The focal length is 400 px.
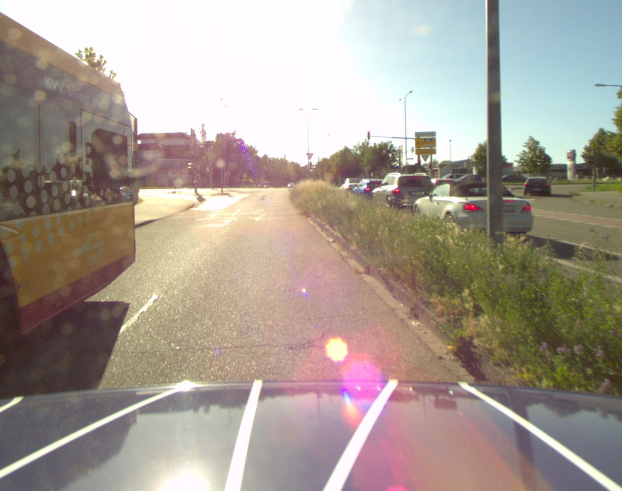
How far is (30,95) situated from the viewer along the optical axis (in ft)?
10.1

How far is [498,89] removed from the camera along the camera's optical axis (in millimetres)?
4230

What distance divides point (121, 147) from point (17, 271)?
256cm

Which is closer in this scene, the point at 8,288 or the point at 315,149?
the point at 8,288

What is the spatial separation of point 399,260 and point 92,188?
3.80 metres

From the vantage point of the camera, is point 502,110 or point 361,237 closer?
point 502,110

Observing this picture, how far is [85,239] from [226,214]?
1409 centimetres

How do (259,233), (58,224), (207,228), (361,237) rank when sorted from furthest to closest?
(207,228) → (259,233) → (361,237) → (58,224)

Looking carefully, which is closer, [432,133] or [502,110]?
[502,110]

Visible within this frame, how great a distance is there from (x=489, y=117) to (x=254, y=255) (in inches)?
220

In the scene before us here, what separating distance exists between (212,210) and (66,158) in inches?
672

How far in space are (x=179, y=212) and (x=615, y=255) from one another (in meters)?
17.0

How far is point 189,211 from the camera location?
20.5 meters

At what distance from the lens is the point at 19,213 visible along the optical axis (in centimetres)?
333

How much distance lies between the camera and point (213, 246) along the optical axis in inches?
395

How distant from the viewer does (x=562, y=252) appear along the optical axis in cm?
943

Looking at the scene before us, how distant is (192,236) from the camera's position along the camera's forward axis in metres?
11.8

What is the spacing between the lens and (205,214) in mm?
18437

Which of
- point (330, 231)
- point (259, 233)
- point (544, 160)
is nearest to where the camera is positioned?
point (330, 231)

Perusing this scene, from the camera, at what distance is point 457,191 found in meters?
10.6

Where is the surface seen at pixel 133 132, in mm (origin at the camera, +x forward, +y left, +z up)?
(22544, 10932, 6853)

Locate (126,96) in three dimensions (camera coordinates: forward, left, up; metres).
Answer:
(26.18, 13.42, 10.66)

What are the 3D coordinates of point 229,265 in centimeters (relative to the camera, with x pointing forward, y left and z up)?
(789, 165, -37)
